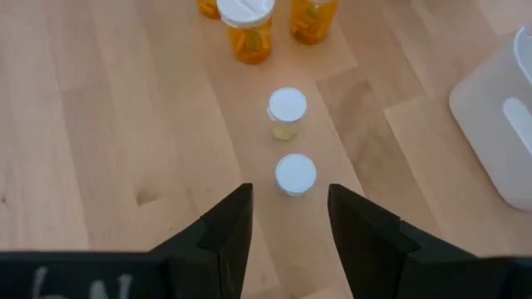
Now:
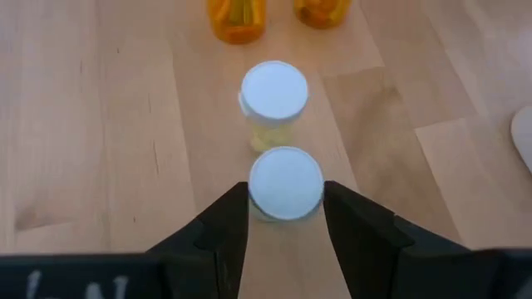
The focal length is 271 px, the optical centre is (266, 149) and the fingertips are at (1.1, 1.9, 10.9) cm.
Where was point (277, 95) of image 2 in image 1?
[290, 108]
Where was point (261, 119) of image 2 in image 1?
[281, 122]
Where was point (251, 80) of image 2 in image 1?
[274, 100]
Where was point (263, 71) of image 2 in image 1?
[280, 93]
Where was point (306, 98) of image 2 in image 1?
[306, 107]
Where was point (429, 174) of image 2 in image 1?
[394, 141]
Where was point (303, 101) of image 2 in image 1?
[304, 109]
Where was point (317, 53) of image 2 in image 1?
[310, 63]
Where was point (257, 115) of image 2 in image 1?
[279, 120]
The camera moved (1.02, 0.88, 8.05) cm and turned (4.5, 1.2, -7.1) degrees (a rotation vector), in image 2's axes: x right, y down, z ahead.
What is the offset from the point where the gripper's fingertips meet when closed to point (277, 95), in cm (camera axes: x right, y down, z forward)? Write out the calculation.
Same point in image 1: (290, 108)
Lens distortion: small
Without the rotation = (290, 108) rotated by (-4.5, -1.2, 7.1) degrees = (288, 132)
Disparity in y = 132 − 95 = 37 px
Pixels from centre = 132 − 149 = -17 px
Depth = (focal length × move down − pixels from centre × move ahead) ÷ disparity = (271 × 0.88 − (-17) × 8.05) ÷ 37 = (238.48 − (-136.85)) ÷ 37 = 375.33 ÷ 37 = 10.1 cm
Right of the camera = (x − centre x) × depth ÷ focal length = (277 − 266) × 10.1 ÷ 271 = 0.4 cm
Down from the camera = (y − centre y) × depth ÷ focal length = (95 − 149) × 10.1 ÷ 271 = -2.0 cm
From the fingertips = (right, down, depth) − fingertips = (0.4, -2.0, 10.1) − (1.1, 1.9, 10.9) = (-0.7, -3.9, -0.8) cm
Between the fingers? no
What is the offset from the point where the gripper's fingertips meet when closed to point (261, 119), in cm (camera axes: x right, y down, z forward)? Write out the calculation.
Same point in image 1: (281, 122)
Lens distortion: small
Without the rotation = (281, 122) rotated by (-4.5, -1.2, 7.1) degrees = (277, 145)
Disparity in y = 145 − 119 = 26 px
Pixels from centre = 145 − 149 = -4 px
Depth = (focal length × move down − pixels from centre × move ahead) ÷ disparity = (271 × 0.88 − (-4) × 8.05) ÷ 26 = (238.48 − (-32.2)) ÷ 26 = 270.68 ÷ 26 = 10.4 cm
Right of the camera = (x − centre x) × depth ÷ focal length = (261 − 266) × 10.4 ÷ 271 = -0.2 cm
Down from the camera = (y − centre y) × depth ÷ focal length = (119 − 149) × 10.4 ÷ 271 = -1.2 cm
From the fingertips = (right, down, depth) − fingertips = (-0.2, -1.2, 10.4) − (1.1, 1.9, 10.9) = (-1.3, -3.1, -0.5) cm
Between the fingers? no
